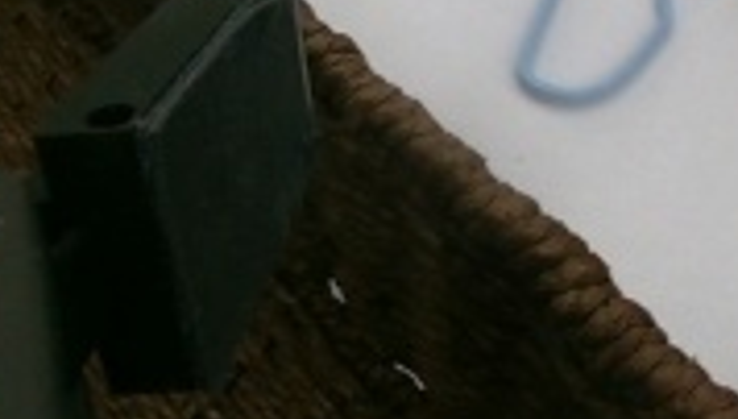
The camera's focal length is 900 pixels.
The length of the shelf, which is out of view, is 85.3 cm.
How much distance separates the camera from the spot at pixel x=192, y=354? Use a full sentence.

Looking through the camera, the spot at pixel x=192, y=354 is about 8.8 cm away.

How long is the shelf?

The shelf is 85.3 cm long.

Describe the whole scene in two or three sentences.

A dark, flat-sided block with a round hole in its top is on the left, above a dim brown textured material with two small white bits on it. A thick, stitched-looking edge runs diagonally down to the right, separating the brown area from a plain white surface. Part of a thin blue loop is visible on the white surface at the top right.

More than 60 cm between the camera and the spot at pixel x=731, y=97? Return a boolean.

false

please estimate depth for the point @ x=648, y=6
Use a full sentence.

From where the picture was taken, the point @ x=648, y=6 is about 28.8 cm away.

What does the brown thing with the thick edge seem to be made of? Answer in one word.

Fabric

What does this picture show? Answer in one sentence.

A dark, blocky part with a round hole stands over a brown textured material with a corded edge, next to a white surface with a thin blue loop on it.

